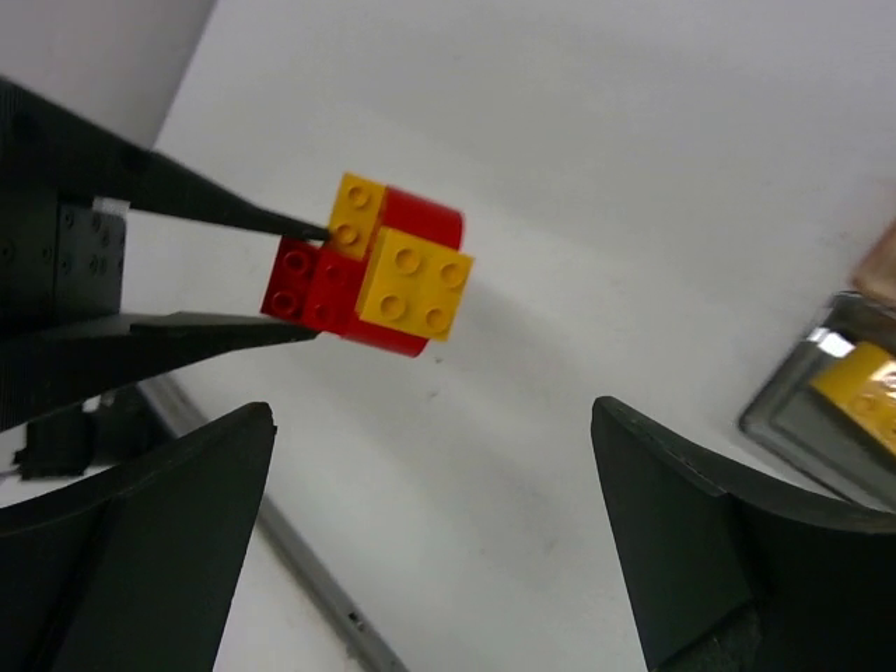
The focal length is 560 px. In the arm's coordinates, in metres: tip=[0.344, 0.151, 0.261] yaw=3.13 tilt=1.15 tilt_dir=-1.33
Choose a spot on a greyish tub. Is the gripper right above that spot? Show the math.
Greyish tub: pixel (821, 406)
Where the gripper would land: (627, 435)
Gap right in the image: about 0.105 m
Gap up in the image: about 0.012 m
Image right, in the arm's axes = (cos(yaw), sin(yaw)) = (cos(3.13), sin(3.13)) = (-1.000, 0.012)
Image up, in the arm's axes = (-sin(yaw), cos(yaw)) = (-0.012, -1.000)
Move = gap right * image right + gap up * image up = 0.105 * (-1.000, 0.012) + 0.012 * (-0.012, -1.000) = (-0.105, -0.011) m
New position = tip + move = (0.344, 0.151) + (-0.105, -0.011) = (0.239, 0.140) m
Distance to move = sqrt((-0.105)^2 + (-0.011)^2) = 0.106 m
Lined up (within 0.02 m)? 0.106 >= 0.02, so no
